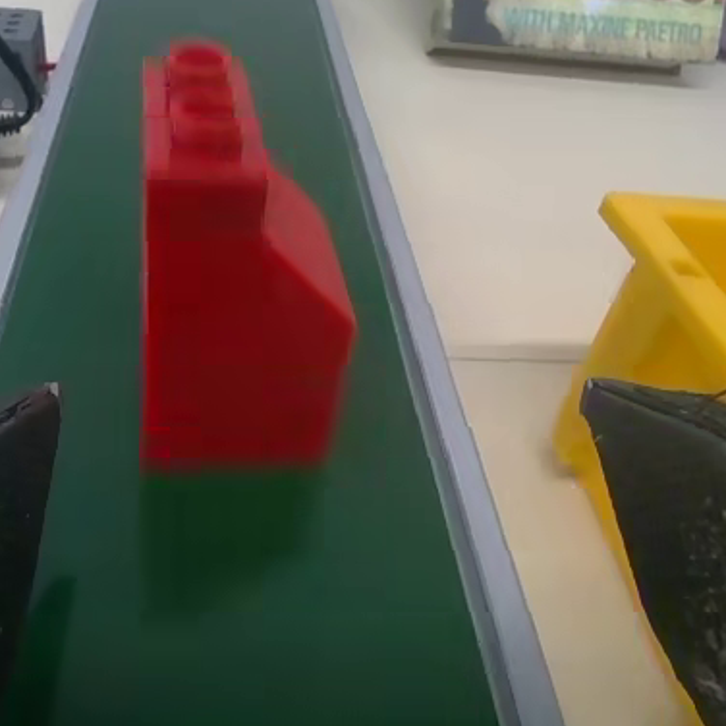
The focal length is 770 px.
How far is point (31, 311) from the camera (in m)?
0.15
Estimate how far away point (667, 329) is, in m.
0.18
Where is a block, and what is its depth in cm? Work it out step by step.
Position in the image: (226, 306)
Endpoints: (143, 255), (336, 256)
Span in pixels = sqrt((336 - 143)^2 + (256 - 255)^2) = 193 px
Actual span: about 2.8 cm
Distance = focal length * actual span / span in pixels = 770 * 2.8 / 193 = 11.2 cm
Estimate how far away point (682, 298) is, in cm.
16.8
